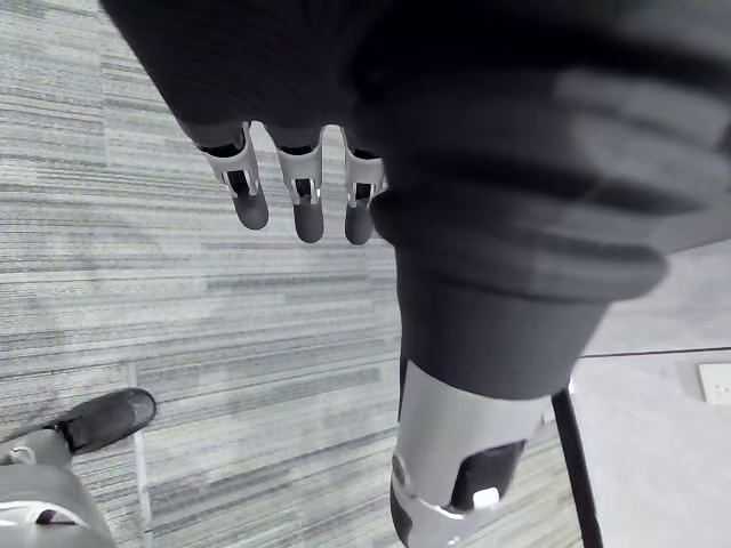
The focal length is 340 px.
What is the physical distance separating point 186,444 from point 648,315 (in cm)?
102.1

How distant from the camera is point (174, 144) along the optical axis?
25.02 inches

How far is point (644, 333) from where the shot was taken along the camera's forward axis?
84.2cm

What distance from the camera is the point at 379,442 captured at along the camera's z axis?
721mm

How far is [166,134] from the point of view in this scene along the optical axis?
2.074 ft

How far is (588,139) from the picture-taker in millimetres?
47

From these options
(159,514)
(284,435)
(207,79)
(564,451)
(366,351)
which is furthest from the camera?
(564,451)

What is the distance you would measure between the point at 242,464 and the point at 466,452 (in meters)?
0.628

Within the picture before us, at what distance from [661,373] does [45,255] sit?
4.068 ft

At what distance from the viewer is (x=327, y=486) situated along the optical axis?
0.648 m

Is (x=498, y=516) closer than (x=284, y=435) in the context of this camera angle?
No

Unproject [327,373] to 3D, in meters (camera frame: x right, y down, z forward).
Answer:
(-0.094, 0.180, 0.693)

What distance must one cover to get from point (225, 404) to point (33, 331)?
289 mm

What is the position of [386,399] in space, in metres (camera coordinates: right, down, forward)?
(0.028, 0.250, 0.750)

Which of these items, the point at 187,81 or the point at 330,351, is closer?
the point at 187,81

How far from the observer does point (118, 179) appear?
57.9cm

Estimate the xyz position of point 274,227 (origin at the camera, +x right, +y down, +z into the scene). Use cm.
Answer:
(-20.2, -11.5, 70.1)

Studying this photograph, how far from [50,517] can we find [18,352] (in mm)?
366

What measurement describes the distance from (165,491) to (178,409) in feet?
0.393

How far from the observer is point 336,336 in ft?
2.364

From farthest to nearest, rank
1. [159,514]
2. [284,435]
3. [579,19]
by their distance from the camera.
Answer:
[284,435], [159,514], [579,19]

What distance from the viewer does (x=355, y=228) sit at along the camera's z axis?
0.173 metres

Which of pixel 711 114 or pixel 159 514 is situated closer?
pixel 711 114
